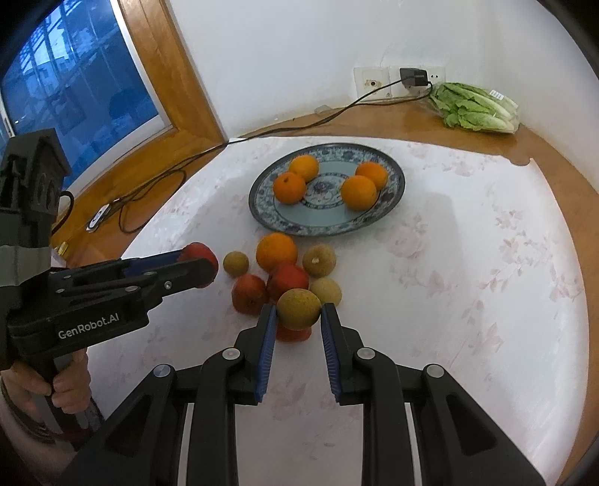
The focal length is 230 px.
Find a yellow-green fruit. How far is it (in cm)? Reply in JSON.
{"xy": [325, 289], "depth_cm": 16.4}
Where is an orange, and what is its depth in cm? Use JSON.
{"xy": [358, 191], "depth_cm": 20.6}
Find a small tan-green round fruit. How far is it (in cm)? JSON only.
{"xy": [298, 306], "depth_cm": 11.6}
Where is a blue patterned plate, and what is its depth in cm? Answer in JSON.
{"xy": [321, 215], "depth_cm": 23.3}
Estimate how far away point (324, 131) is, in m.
0.391
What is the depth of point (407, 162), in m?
0.266
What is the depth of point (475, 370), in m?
0.111
